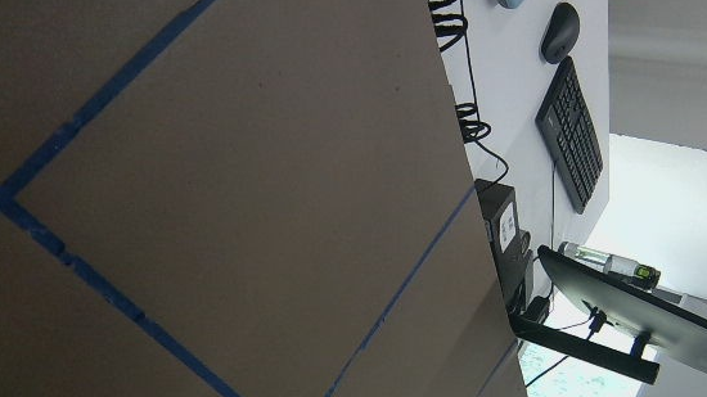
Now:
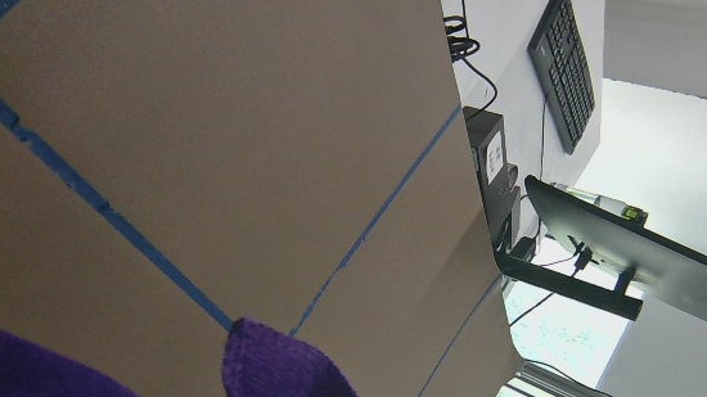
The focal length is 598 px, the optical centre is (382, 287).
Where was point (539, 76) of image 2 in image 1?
[547, 144]
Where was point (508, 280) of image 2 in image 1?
[523, 342]
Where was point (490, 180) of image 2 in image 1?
[503, 249]
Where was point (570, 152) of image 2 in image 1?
[580, 211]
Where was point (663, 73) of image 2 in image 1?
[669, 128]
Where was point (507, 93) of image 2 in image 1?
[517, 164]
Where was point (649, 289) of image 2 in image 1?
[666, 352]
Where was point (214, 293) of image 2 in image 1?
[240, 386]
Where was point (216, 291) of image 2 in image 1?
[242, 383]
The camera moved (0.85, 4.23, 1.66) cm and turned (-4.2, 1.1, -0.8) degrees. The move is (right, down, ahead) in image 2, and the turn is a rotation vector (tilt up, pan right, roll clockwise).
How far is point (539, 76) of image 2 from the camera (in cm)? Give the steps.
Match in image 1: (547, 144)
Lens distortion: small
Without the rotation = (547, 144) rotated by (4.2, -1.1, 0.8) degrees = (540, 100)
Shift in y = 100 − 76 = 24 px
Pixels from centre = 100 − 287 = -187 px
Depth = (focal length × move down − pixels from centre × move ahead) / shift = (598 × 4.23 − (-187) × 1.66) / 24 = (2529.54 − (-310.42)) / 24 = 2839.96 / 24 = 118.3 cm
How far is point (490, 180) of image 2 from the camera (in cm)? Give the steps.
Match in image 1: (503, 249)
Lens distortion: small
Without the rotation = (503, 249) rotated by (4.2, -1.1, 0.8) degrees = (493, 207)
Shift in y = 207 − 180 = 27 px
Pixels from centre = 207 − 287 = -80 px
Depth = (focal length × move down − pixels from centre × move ahead) / shift = (598 × 4.23 − (-80) × 1.66) / 27 = (2529.54 − (-132.8)) / 27 = 2662.34 / 27 = 98.6 cm
